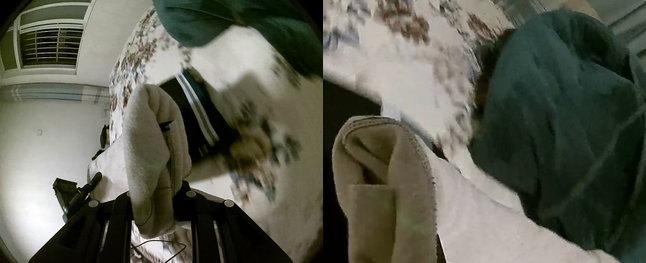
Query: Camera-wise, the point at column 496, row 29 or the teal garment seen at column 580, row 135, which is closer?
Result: The teal garment seen at column 580, row 135.
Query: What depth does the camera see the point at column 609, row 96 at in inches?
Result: 28.2 in.
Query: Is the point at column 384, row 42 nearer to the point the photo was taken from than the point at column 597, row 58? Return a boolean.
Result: True
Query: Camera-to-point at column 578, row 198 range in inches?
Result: 23.5 in.
